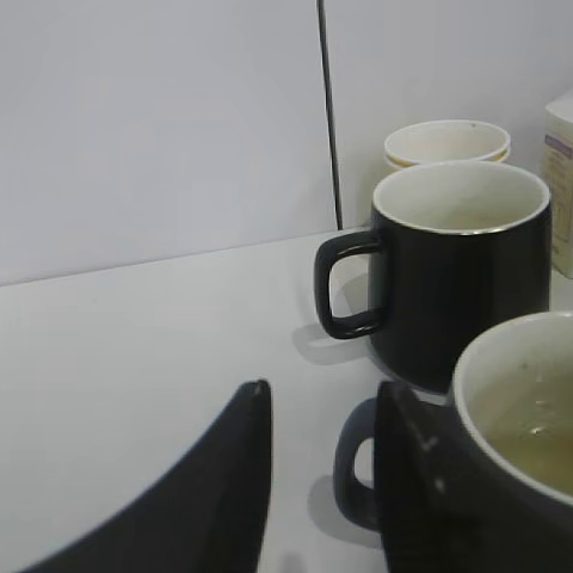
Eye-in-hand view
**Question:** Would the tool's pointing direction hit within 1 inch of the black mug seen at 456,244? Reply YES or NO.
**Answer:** NO.

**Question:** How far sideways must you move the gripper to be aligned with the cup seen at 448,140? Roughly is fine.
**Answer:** 3 inches to the right.

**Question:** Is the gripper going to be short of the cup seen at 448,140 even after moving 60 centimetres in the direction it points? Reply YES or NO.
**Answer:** NO.

